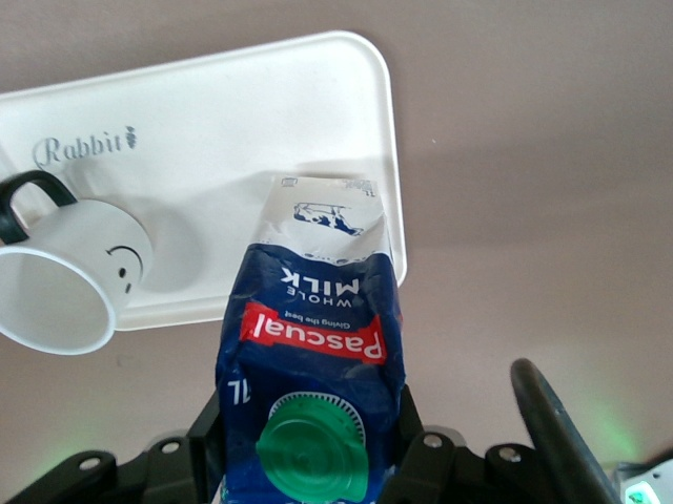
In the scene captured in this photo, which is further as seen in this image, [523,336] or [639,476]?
[639,476]

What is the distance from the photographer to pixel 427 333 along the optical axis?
413 millimetres

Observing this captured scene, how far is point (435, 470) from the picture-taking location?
9.8 centimetres

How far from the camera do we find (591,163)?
315 millimetres

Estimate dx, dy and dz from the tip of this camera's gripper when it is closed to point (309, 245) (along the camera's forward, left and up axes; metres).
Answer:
(0.036, 0.004, 0.064)

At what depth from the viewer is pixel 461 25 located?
26.5 cm

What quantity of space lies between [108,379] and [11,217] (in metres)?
0.254

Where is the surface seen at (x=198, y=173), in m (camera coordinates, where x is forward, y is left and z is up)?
(0.317, 0.110, 0.063)

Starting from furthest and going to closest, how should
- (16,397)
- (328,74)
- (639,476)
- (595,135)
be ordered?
(639,476)
(16,397)
(595,135)
(328,74)

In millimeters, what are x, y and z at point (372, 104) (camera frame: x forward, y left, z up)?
(287, -24, 105)

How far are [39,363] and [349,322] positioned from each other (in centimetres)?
44.9

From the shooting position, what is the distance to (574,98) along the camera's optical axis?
0.289 m

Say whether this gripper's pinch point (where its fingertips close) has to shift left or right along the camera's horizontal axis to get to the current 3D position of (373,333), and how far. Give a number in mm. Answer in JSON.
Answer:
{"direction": "right", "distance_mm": 23}

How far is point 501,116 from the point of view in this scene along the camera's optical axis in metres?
0.296

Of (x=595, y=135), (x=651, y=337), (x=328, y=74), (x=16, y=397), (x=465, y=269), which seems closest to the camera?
(x=328, y=74)

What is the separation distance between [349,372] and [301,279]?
2.10 inches

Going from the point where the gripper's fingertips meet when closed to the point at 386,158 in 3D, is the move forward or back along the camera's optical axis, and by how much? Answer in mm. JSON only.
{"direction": "forward", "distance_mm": 144}

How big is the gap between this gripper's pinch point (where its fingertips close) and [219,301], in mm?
246

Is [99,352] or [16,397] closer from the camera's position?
[99,352]

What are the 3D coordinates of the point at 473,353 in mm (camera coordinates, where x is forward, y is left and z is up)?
(427, -142, -105)

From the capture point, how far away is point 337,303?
162 mm

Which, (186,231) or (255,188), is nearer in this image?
(255,188)

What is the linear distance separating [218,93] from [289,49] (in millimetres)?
59

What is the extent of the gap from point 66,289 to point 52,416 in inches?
10.81

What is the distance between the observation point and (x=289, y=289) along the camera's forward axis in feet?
0.542

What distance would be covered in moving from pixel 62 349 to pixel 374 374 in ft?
0.918

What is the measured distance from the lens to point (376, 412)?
126mm
